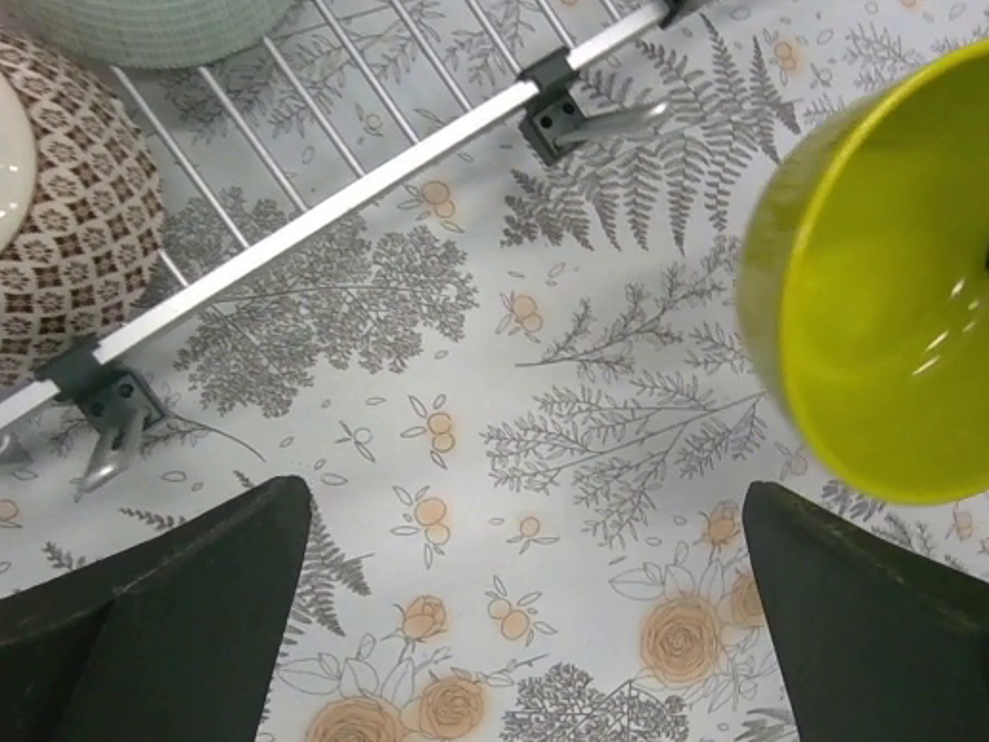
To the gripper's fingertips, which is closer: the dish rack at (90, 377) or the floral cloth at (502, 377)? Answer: the dish rack
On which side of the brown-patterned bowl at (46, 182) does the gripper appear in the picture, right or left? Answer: right
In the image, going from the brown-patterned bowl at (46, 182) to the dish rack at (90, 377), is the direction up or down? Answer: down
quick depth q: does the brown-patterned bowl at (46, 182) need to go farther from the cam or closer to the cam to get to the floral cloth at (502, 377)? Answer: farther
